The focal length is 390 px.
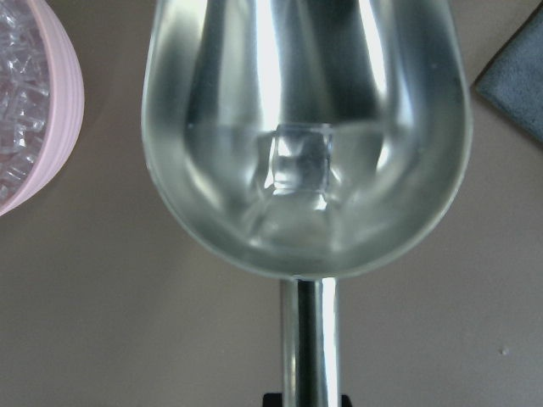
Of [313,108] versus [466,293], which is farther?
[466,293]

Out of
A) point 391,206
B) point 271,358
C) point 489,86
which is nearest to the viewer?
point 391,206

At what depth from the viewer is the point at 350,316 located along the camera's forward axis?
1.120ft

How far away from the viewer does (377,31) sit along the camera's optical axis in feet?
0.392

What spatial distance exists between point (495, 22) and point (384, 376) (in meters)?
0.303

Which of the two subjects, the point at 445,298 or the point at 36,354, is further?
the point at 36,354

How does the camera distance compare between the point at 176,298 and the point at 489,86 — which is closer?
the point at 489,86

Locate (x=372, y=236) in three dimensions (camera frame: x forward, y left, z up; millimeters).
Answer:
(110, -28, -10)

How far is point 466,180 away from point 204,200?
0.267m

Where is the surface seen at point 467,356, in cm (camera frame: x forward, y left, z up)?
(33.8, -16.9, -13.4)

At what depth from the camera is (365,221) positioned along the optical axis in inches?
4.39

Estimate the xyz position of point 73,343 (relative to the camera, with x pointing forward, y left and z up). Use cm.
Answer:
(36.8, 18.7, -13.3)

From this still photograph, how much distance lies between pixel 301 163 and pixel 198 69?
41 mm

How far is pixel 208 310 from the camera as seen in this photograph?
0.351m

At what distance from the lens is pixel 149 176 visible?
33.6 cm

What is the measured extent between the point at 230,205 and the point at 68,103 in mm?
195

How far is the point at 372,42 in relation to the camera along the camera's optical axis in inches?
4.68

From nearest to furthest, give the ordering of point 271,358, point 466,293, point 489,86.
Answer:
1. point 489,86
2. point 466,293
3. point 271,358

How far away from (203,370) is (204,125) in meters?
0.306

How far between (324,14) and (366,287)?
0.863 feet

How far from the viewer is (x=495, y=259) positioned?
1.061 feet

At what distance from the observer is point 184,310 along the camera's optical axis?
1.160 ft

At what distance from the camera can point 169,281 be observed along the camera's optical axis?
0.350 meters
